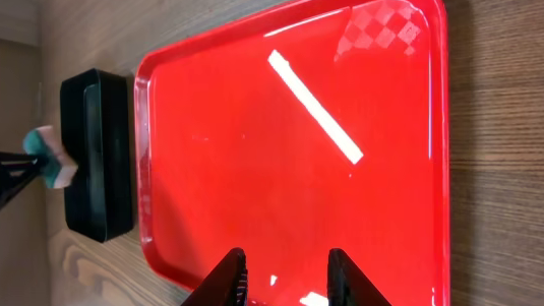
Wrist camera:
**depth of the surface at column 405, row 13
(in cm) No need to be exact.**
23

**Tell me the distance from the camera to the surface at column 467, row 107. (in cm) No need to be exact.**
21

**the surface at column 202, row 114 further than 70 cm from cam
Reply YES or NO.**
NO

